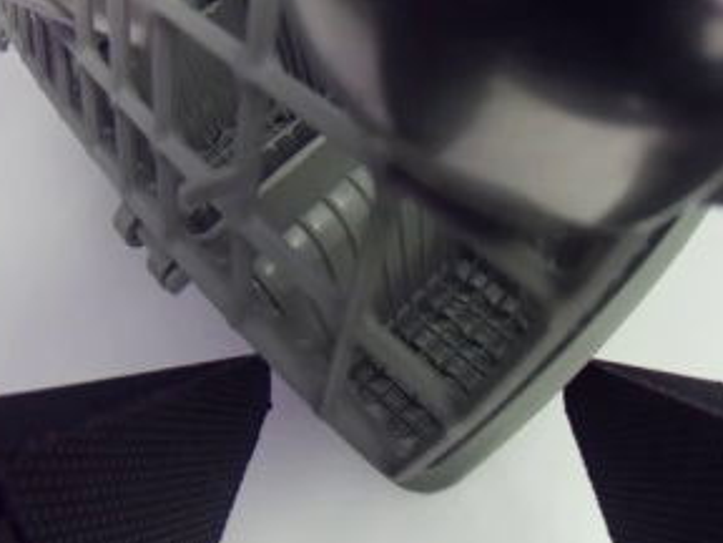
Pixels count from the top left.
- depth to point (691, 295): 195 millimetres
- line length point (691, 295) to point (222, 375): 183 millimetres
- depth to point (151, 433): 67 millimetres
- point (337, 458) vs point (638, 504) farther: point (337, 458)
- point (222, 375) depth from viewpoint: 89 millimetres
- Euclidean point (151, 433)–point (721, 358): 198 millimetres
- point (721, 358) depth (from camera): 182 millimetres
